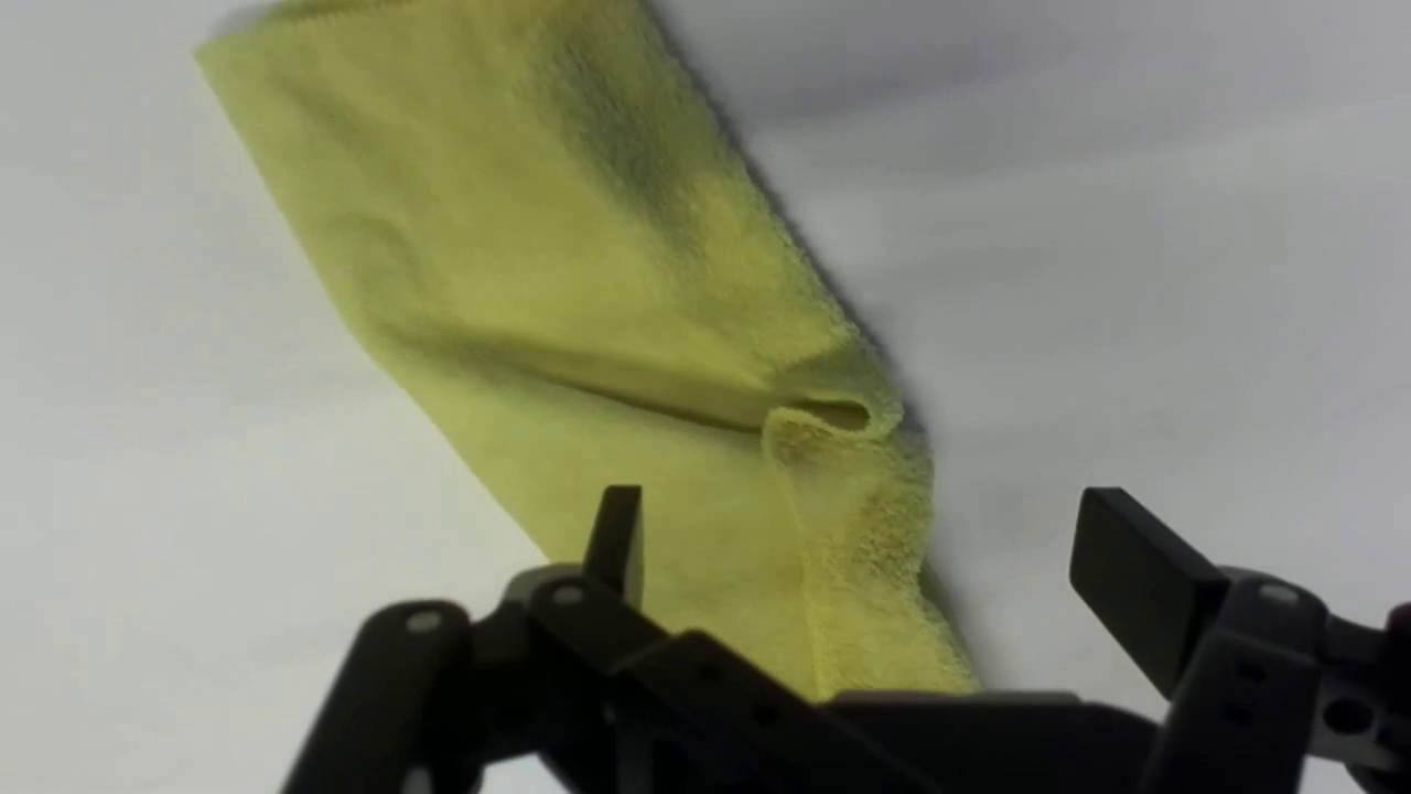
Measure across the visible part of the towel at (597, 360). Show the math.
Physical size: about 13.2 cm
Edge pixels: (458, 453), (788, 234)
Size in the image = sqrt((788 - 458)^2 + (453 - 234)^2) = 396 px
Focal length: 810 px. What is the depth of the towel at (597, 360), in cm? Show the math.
Depth = focal length * physical size / size in the image = 810 * 13.2 / 396 = 27.0 cm
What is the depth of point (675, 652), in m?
0.09
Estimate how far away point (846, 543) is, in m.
0.28
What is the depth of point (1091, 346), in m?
0.26
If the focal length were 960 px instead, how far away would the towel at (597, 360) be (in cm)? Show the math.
Depth = focal length * physical size / size in the image = 960 * 13.2 / 396 = 32.0 cm
